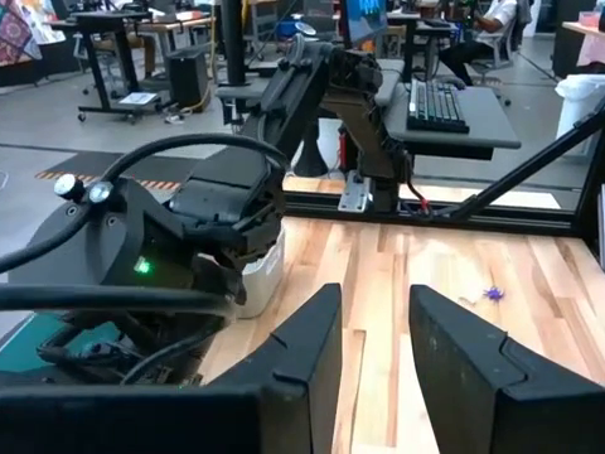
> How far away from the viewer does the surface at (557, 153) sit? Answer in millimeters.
The camera sees the surface at (557, 153) at a depth of 621 mm.
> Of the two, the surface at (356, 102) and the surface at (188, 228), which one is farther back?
Between the surface at (356, 102) and the surface at (188, 228), the greater distance from the camera belongs to the surface at (356, 102).
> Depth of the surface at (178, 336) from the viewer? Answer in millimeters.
From the lens, the surface at (178, 336) is about 260 mm away.
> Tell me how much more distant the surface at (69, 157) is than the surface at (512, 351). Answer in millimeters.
The surface at (69, 157) is more remote from the camera than the surface at (512, 351) by 3392 mm.
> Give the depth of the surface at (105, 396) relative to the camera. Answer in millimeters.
Relative to the camera, the surface at (105, 396) sits at a depth of 37 mm.
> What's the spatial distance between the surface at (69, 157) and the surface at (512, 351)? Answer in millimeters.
Going straight from the surface at (69, 157) to the surface at (512, 351) covers 3931 mm.
